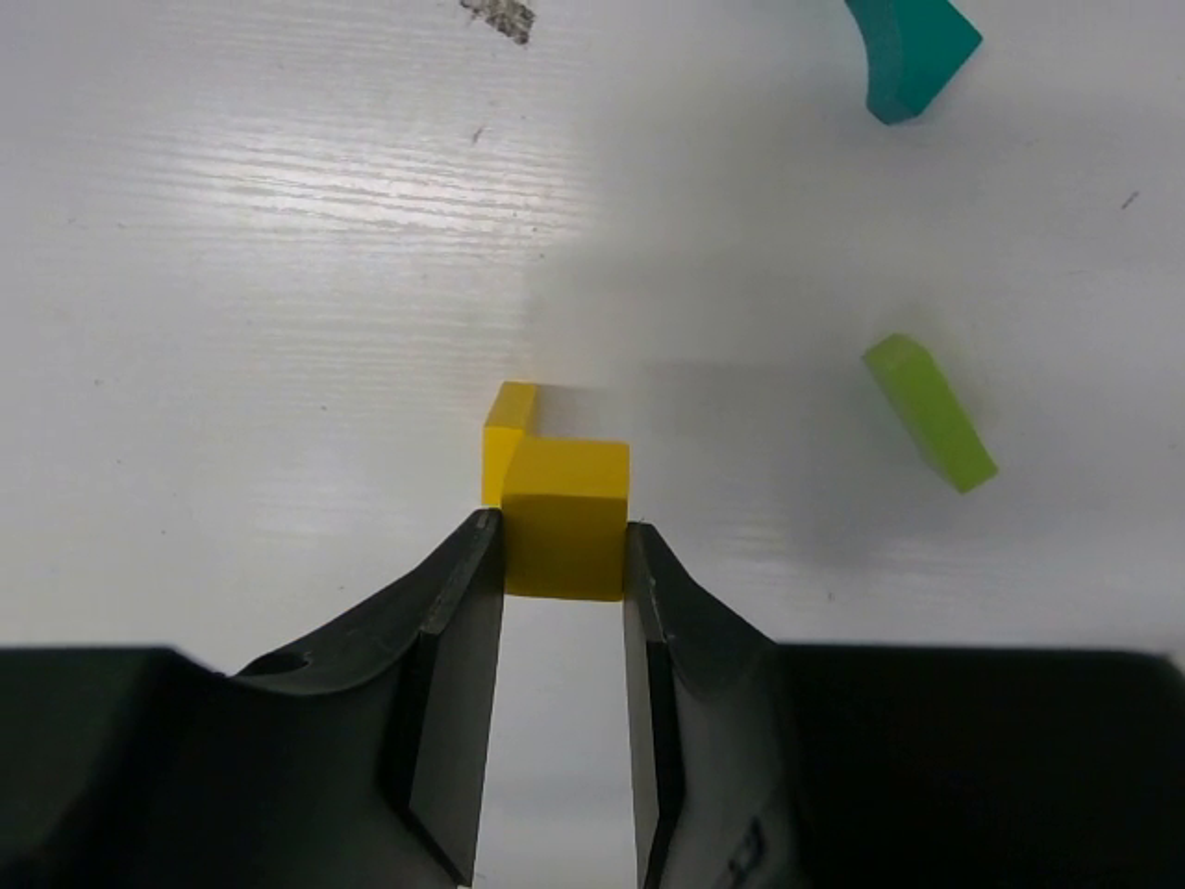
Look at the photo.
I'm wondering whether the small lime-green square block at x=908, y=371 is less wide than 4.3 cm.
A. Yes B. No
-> A
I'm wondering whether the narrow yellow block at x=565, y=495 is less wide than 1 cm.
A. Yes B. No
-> B
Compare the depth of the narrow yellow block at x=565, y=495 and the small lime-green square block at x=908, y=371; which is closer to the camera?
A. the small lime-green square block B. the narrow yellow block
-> B
